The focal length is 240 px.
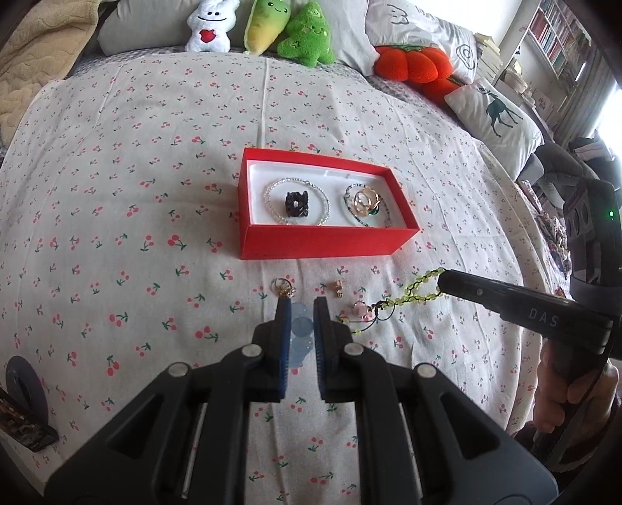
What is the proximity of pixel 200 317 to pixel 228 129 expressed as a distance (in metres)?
0.25

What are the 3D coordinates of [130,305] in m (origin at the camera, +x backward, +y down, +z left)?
(-0.159, 0.051, 0.143)

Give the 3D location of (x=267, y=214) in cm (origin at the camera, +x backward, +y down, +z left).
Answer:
(-20.8, -2.7, 2.9)

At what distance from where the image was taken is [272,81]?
358mm

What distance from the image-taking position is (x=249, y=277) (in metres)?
0.21

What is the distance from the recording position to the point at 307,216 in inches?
8.73

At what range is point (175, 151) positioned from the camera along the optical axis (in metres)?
0.25

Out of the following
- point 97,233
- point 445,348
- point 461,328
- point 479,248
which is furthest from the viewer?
point 479,248

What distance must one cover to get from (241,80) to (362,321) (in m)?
0.42

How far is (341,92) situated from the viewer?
399 mm

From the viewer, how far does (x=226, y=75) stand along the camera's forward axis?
330 millimetres

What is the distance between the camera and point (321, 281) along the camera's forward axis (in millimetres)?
231

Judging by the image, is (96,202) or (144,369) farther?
(96,202)

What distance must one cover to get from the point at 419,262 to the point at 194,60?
50.5 centimetres

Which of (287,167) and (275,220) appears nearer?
(275,220)

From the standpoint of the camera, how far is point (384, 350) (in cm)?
20.5

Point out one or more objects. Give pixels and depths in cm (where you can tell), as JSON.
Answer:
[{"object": "gold ring", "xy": [365, 200]}, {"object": "silver ring", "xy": [283, 288]}, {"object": "yellow-green bead bracelet", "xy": [418, 289]}, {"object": "clear bead bracelet", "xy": [269, 204]}, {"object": "small gold earring", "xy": [338, 288], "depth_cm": 23.0}, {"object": "pink charm", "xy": [359, 310], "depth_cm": 22.4}]

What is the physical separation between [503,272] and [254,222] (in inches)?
17.82
